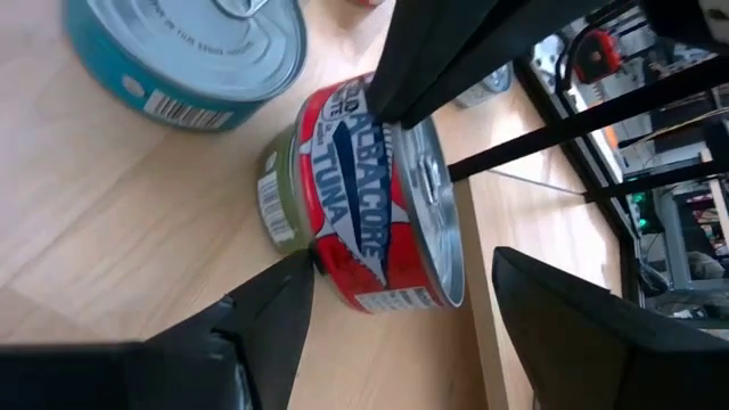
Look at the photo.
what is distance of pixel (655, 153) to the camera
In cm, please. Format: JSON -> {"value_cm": 345.2}
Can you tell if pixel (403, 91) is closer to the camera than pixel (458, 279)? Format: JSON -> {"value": true}
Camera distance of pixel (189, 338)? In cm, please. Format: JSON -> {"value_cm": 5.9}
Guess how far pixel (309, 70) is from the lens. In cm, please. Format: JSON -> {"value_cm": 20.9}
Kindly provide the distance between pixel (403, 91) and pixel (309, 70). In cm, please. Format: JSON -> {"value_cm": 13.6}
